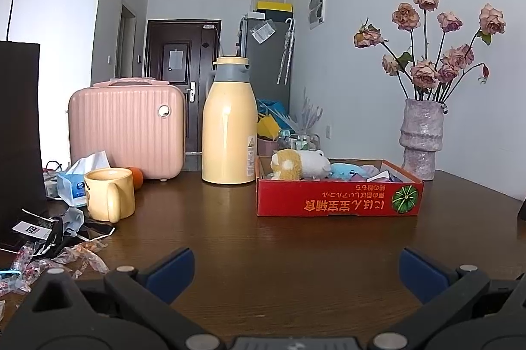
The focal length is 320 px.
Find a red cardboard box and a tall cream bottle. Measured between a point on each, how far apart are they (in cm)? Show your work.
Red cardboard box: pixel (322, 197), depth: about 58.8 cm
Tall cream bottle: pixel (229, 116), depth: about 74.6 cm
Offset in the image plane: about 27.3 cm
Depth offset = 74.6 - 58.8 = 15.8 cm
Total distance = sqrt(offset in the image plane^2 + depth offset^2) = sqrt(27.3^2 + 15.8^2) = 31.5 cm
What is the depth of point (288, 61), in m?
3.337
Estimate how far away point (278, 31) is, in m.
3.225
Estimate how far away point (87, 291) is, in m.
0.075
